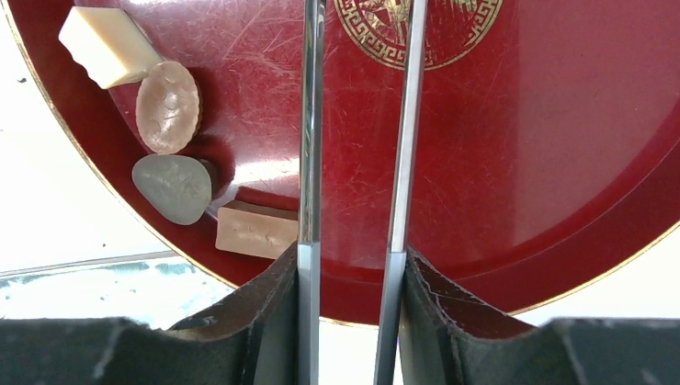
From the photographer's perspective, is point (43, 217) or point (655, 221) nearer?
point (655, 221)

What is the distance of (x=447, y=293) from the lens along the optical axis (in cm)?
9.1

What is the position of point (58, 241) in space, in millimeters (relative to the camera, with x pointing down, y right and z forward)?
(25, -142, 205)

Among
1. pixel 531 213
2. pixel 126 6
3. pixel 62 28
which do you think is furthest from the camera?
pixel 531 213

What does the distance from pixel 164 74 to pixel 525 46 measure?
5.84 inches

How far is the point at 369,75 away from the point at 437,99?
3.2 cm

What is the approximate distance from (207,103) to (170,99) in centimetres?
1.9

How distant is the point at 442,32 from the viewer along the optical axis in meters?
0.17

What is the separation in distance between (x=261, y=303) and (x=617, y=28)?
0.18 meters

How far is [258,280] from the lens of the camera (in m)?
0.10

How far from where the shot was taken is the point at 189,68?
174 millimetres

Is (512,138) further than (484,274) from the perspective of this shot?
No

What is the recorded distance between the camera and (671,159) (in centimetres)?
17.6

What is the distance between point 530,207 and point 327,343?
13.1cm

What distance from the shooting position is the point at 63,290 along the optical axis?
21.2cm

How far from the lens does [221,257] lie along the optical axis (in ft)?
0.60

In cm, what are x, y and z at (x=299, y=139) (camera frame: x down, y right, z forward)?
(-2.4, -1.8, 18.3)

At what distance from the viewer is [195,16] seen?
16.8cm

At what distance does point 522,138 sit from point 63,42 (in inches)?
7.45

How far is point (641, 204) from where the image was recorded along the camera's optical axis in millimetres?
178

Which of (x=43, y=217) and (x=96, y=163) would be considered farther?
(x=43, y=217)

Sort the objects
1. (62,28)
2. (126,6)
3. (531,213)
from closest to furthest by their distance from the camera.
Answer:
(62,28) < (126,6) < (531,213)

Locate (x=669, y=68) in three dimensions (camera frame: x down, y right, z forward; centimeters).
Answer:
(-5.4, 14.3, 16.6)
